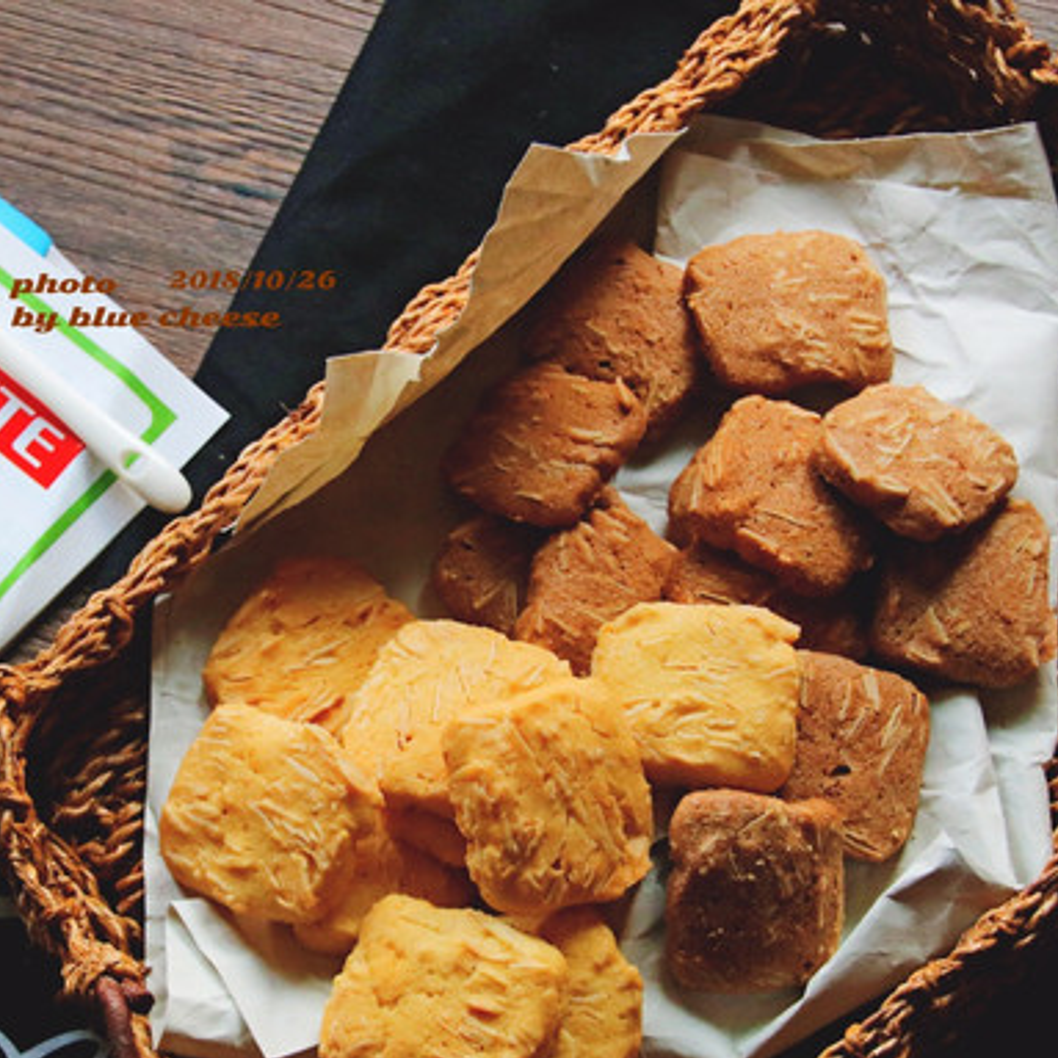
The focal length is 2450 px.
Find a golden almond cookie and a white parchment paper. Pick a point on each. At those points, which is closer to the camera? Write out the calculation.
Golden almond cookie: pixel (443, 1015), depth ≈ 48.3 cm
White parchment paper: pixel (404, 509), depth ≈ 54.5 cm
Depths: 48.3 < 54.5
Answer: golden almond cookie
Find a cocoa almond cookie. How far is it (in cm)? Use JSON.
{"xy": [791, 313], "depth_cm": 53.3}
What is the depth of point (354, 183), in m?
0.581
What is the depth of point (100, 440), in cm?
55.1
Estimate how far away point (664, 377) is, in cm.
53.8
